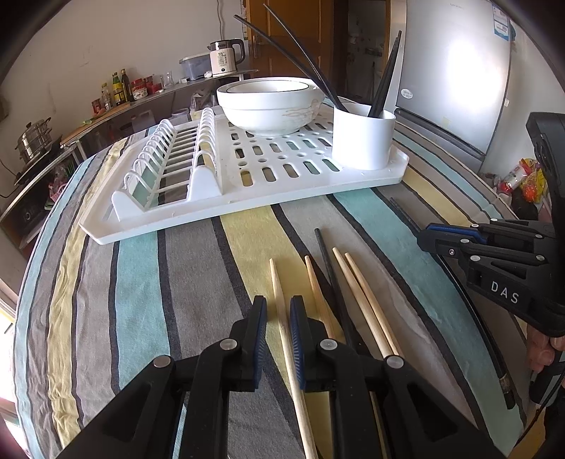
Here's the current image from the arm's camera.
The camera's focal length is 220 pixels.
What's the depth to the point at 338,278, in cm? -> 14 centimetres.
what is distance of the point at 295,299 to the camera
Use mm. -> 113 millimetres.
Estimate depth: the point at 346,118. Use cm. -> 18 centimetres.
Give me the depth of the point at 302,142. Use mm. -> 266 millimetres.
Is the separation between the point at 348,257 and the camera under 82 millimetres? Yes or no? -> No.
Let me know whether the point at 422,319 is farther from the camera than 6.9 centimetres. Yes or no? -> Yes.
